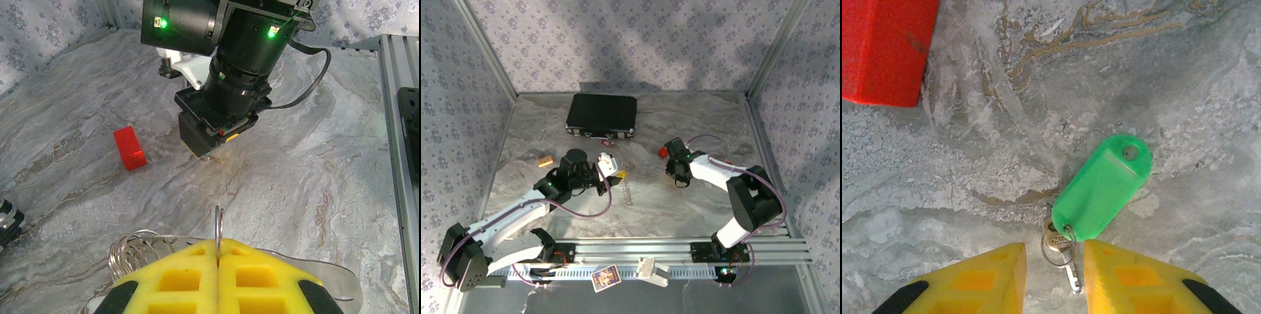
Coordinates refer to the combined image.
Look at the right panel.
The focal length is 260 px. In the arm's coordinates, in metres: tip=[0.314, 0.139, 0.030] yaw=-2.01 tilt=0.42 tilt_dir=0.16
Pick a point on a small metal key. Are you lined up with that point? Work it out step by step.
Small metal key: at (1060, 241)
Where the gripper would land: (1062, 240)
Gap right in the image: about -0.001 m
Gap up in the image: about -0.002 m
Image right, in the arm's axes = (cos(yaw), sin(yaw)) = (cos(-2.01), sin(-2.01)) = (-0.425, -0.905)
Image up, in the arm's axes = (-sin(yaw), cos(yaw)) = (0.905, -0.425)
Move = gap right * image right + gap up * image up = -0.001 * (-0.425, -0.905) + (-0.002) * (0.905, -0.425) = (-0.001, 0.002) m
Goal = tip + move = (0.314, 0.139) + (-0.001, 0.002) = (0.313, 0.141) m
Distance to move = sqrt((-0.001)^2 + 0.002^2) = 0.002 m
Lined up (within 0.02 m)? 0.002 < 0.02, so yes
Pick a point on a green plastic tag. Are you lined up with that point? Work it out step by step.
Green plastic tag: at (1104, 186)
Where the gripper would land: (1062, 240)
Gap right in the image: about 0.017 m
Gap up in the image: about 0.023 m
Image right, in the arm's axes = (cos(yaw), sin(yaw)) = (cos(-2.01), sin(-2.01)) = (-0.425, -0.905)
Image up, in the arm's axes = (-sin(yaw), cos(yaw)) = (0.905, -0.425)
Move = gap right * image right + gap up * image up = 0.017 * (-0.425, -0.905) + 0.023 * (0.905, -0.425) = (0.014, -0.025) m
Goal = tip + move = (0.314, 0.139) + (0.014, -0.025) = (0.328, 0.114) m
Distance to move = sqrt(0.014^2 + (-0.025)^2) = 0.029 m
Lined up (within 0.02 m)? 0.029 >= 0.02, so no
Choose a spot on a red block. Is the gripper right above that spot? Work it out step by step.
Red block: at (884, 49)
Where the gripper would land: (1062, 240)
Gap right in the image: about -0.059 m
Gap up in the image: about 0.075 m
Image right, in the arm's axes = (cos(yaw), sin(yaw)) = (cos(-2.01), sin(-2.01)) = (-0.425, -0.905)
Image up, in the arm's axes = (-sin(yaw), cos(yaw)) = (0.905, -0.425)
Move = gap right * image right + gap up * image up = -0.059 * (-0.425, -0.905) + 0.075 * (0.905, -0.425) = (0.093, 0.022) m
Goal = tip + move = (0.314, 0.139) + (0.093, 0.022) = (0.407, 0.161) m
Distance to move = sqrt(0.093^2 + 0.022^2) = 0.096 m
Lined up (within 0.02 m)? 0.096 >= 0.02, so no
